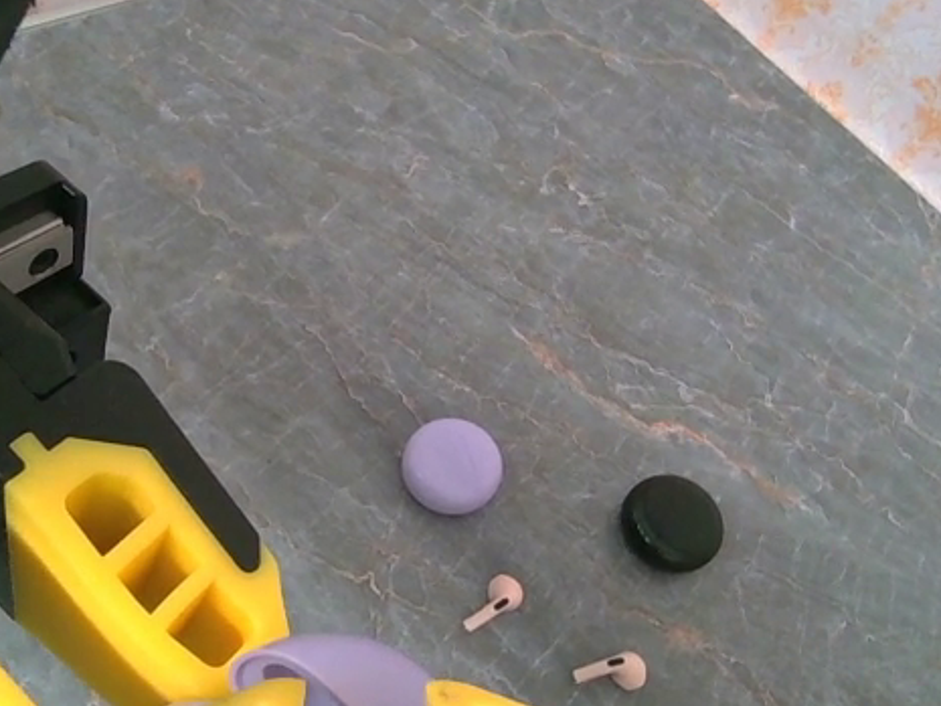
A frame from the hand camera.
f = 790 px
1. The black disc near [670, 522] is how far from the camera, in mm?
380 mm
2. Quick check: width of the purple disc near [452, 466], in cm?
5.0 cm
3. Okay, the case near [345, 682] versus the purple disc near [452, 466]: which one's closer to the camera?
the case
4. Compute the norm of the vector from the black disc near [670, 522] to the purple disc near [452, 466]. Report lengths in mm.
109 mm
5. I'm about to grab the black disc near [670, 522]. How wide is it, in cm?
4.9 cm
